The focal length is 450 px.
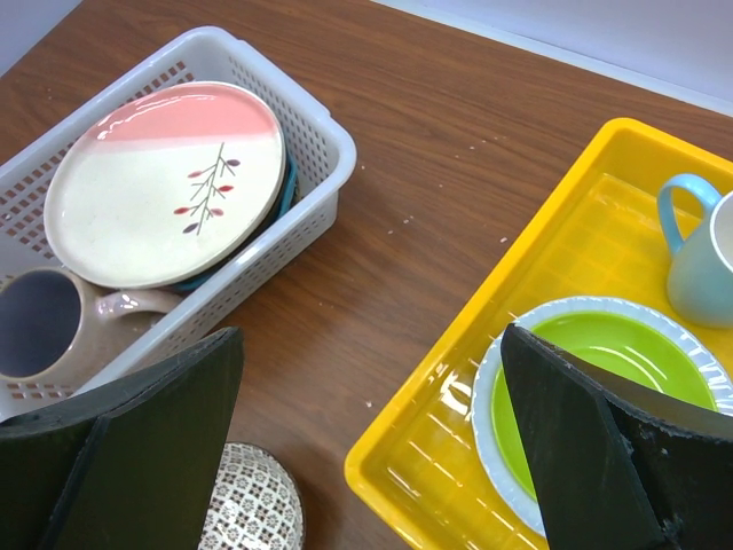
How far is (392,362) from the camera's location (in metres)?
0.397

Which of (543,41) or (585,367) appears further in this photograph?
(543,41)

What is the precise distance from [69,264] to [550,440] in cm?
37.6

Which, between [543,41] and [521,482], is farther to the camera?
[543,41]

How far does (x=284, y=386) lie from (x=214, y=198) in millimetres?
174

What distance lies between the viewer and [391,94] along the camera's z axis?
0.511m

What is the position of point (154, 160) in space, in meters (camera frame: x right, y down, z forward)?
(-0.194, -0.106, 0.391)

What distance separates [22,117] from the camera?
2.001ft

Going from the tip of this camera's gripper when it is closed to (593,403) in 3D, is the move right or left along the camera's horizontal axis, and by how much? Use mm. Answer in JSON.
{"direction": "right", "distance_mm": 44}

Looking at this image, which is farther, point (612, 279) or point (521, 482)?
point (612, 279)

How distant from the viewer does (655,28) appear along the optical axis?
0.438m

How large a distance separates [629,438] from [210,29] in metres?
0.507

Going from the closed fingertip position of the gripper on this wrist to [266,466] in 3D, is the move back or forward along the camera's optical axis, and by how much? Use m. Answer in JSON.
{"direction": "forward", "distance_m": 0.168}

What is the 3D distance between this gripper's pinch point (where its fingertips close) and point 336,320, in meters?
0.274

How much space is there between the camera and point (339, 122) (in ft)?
1.669

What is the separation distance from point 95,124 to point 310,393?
31.6 cm

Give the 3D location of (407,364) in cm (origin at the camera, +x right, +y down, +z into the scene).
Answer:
(2.7, 7.2, 39.4)

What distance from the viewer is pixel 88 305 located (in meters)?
0.328

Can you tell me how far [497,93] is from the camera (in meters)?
0.487

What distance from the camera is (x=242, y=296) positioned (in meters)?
0.422

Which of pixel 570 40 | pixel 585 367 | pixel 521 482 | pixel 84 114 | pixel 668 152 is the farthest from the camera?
pixel 570 40

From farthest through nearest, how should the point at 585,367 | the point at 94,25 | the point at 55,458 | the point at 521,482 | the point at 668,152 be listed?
the point at 94,25
the point at 668,152
the point at 521,482
the point at 585,367
the point at 55,458

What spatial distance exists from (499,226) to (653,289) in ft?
0.461

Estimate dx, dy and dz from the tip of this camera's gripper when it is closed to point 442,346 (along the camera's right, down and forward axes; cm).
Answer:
(5.0, 2.9, 18.1)

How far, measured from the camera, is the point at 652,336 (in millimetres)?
329

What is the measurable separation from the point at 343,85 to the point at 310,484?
43.0cm

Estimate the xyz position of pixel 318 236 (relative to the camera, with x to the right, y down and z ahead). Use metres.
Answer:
(-0.056, -0.045, 0.450)
